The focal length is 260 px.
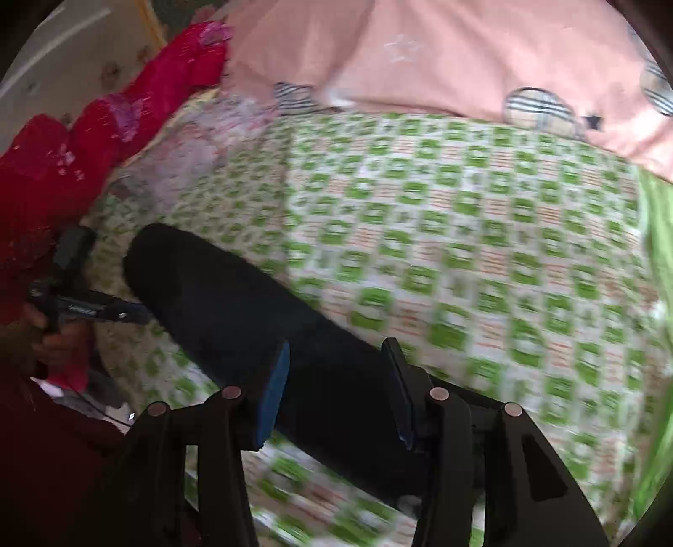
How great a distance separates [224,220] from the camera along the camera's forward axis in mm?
440

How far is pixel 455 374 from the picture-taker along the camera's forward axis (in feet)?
0.65

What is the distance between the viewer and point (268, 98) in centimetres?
56.6

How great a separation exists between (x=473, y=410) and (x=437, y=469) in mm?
31

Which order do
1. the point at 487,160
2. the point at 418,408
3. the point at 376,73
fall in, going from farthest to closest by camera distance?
the point at 376,73, the point at 487,160, the point at 418,408

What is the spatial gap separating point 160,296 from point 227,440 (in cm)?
38.5

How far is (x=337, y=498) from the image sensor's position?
0.511 feet

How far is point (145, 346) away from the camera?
0.31 m

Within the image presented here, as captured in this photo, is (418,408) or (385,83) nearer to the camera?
(418,408)

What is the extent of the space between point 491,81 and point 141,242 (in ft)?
2.39

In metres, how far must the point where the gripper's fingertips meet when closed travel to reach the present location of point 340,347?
0.12

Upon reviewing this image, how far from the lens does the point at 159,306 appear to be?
13.39 inches

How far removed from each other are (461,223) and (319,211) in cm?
20.2

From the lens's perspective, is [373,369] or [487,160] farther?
[487,160]

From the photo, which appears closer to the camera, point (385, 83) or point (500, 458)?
point (500, 458)

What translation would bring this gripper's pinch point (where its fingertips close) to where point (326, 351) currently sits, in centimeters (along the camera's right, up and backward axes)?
(-0.9, -3.4, -11.1)

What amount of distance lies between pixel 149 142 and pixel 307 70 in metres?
0.48

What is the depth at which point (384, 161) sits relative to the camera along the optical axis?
0.39 metres

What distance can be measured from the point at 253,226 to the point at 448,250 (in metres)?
0.30

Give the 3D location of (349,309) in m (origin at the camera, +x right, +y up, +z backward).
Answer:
(0.016, -0.033, -0.273)

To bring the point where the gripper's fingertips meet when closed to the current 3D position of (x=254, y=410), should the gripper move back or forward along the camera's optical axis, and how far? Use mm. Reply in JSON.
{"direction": "back", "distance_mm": 58}

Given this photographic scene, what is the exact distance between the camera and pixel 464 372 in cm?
19.5

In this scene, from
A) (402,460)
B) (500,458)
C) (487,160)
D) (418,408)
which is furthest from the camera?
(487,160)

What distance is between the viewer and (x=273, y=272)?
33.5 cm

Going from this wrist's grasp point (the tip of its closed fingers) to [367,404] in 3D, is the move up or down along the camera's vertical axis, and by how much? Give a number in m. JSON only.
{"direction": "down", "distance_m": 0.069}

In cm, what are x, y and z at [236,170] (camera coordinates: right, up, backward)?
(-22.0, 24.2, -51.8)

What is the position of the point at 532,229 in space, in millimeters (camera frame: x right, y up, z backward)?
(248, 60, -251)
